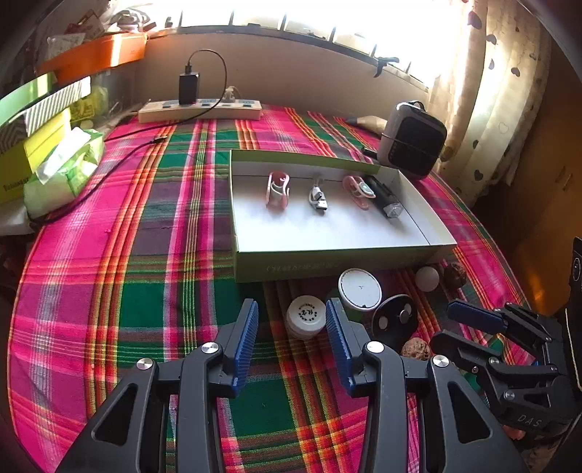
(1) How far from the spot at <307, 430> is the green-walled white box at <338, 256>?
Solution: 12.3 cm
